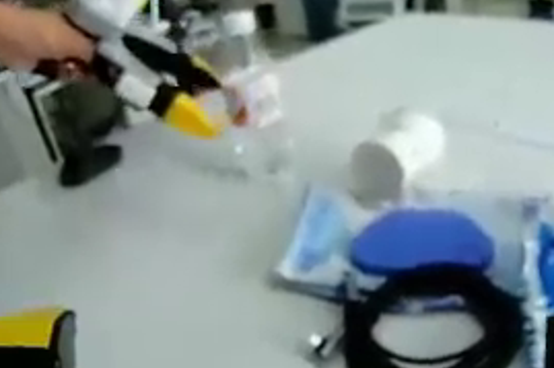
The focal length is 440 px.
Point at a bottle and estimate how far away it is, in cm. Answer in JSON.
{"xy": [252, 93], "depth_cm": 42.5}
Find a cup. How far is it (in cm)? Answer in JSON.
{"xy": [408, 144], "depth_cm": 35.8}
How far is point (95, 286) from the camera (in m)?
0.34
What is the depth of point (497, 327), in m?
0.22
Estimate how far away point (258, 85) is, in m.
0.42
